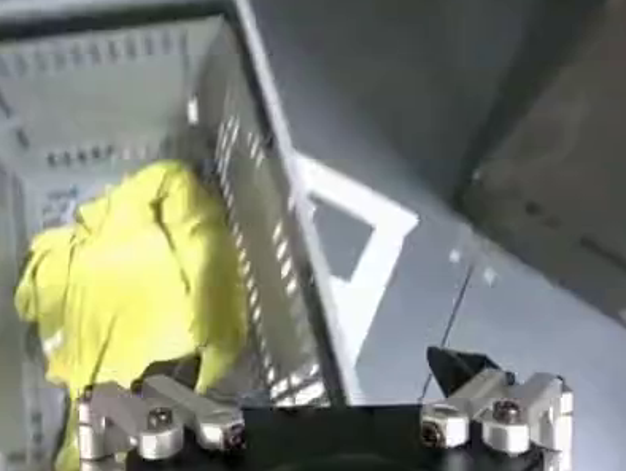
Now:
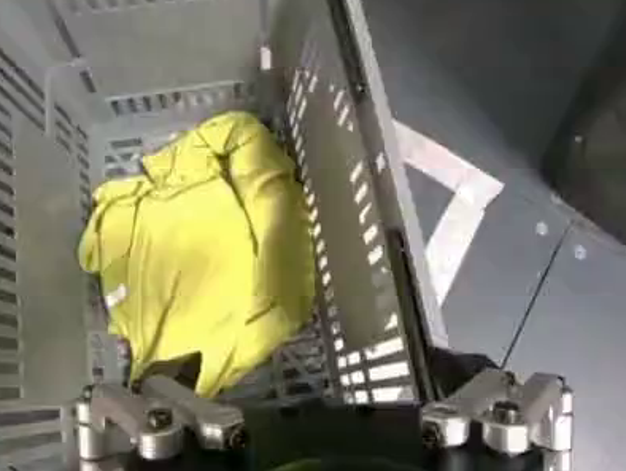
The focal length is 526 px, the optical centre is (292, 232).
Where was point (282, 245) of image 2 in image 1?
[214, 285]
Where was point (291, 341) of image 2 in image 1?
[228, 374]
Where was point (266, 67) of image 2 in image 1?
[193, 121]
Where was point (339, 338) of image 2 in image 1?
[271, 368]
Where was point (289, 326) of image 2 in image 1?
[225, 359]
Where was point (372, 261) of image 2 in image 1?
[289, 294]
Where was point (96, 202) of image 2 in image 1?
[31, 252]
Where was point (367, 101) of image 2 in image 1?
[276, 147]
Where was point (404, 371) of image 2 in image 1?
[320, 394]
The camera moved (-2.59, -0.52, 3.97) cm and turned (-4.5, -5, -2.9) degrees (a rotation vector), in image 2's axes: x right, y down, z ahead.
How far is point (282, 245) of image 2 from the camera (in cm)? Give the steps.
Match in image 1: (214, 285)
Lens distortion: small
Corrected for the turn = (214, 285) rotated by (4.5, 5, 2.9) degrees = (259, 240)
Shift in x = 259 - 282 = -23 px
Pixels from centre = 259 - 292 = -33 px
Depth = (focal length · move right - pixels from centre · move ahead) / shift = (526 · (-2.59) - (-33) · 3.97) / (-23) = (-1362.34 - (-131.01)) / (-23) = -1231.33 / (-23) = 53.5 cm
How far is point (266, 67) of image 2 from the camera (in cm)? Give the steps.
Match in image 1: (193, 121)
Lens distortion: small
Corrected for the turn = (193, 121) rotated by (4.5, 5, 2.9) degrees = (245, 75)
Shift in x = 245 - 266 = -21 px
Pixels from centre = 245 - 292 = -47 px
Depth = (focal length · move right - pixels from centre · move ahead) / shift = (526 · (-2.59) - (-47) · 3.97) / (-21) = (-1362.34 - (-186.59)) / (-21) = -1175.75 / (-21) = 56.0 cm
